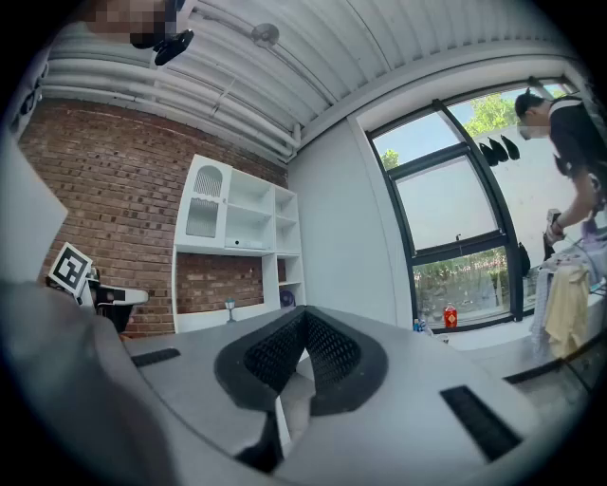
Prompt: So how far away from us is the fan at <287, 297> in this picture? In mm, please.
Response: approx. 1163 millimetres

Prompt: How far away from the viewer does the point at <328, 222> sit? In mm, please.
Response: approx. 1375 millimetres

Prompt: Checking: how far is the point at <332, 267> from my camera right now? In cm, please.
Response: approx. 127 centimetres

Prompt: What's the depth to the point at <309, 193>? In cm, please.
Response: approx. 161 centimetres

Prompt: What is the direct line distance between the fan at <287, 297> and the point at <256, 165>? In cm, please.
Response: approx. 158 centimetres

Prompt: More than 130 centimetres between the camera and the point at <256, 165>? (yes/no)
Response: yes

